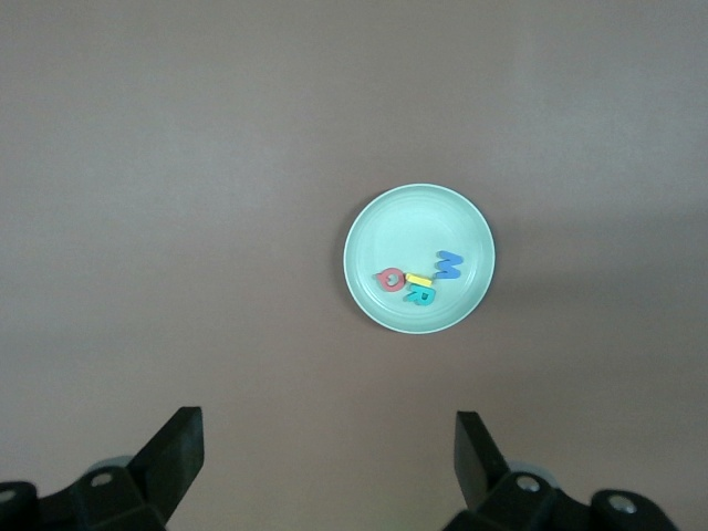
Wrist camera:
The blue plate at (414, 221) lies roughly 44 centimeters from the fingertips.
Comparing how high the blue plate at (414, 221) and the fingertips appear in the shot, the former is higher.
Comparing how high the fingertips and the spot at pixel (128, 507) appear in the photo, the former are higher.
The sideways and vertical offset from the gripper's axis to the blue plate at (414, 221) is 9 centimeters to the right and 9 centimeters up.
